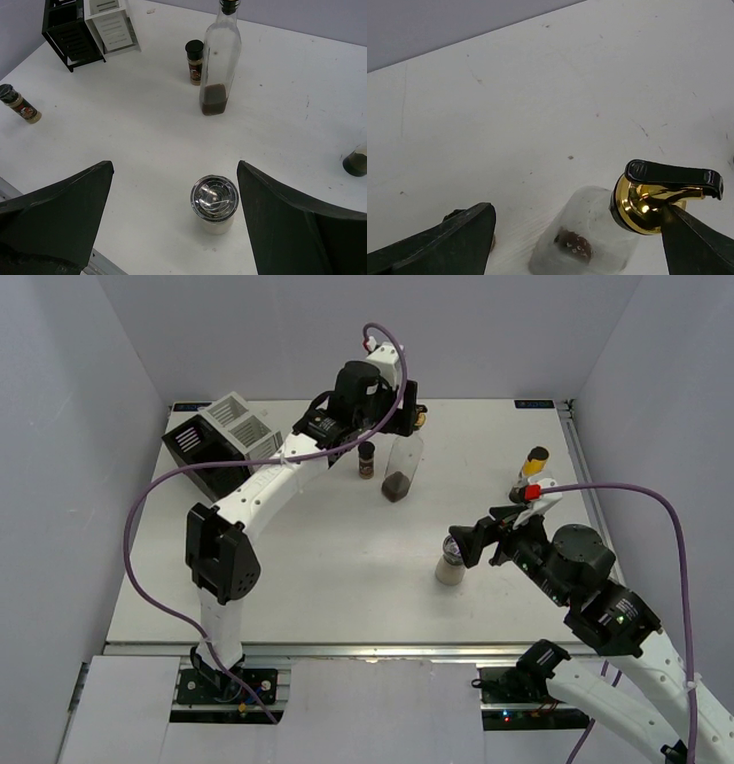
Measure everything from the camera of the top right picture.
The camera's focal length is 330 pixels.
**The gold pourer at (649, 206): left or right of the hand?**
right

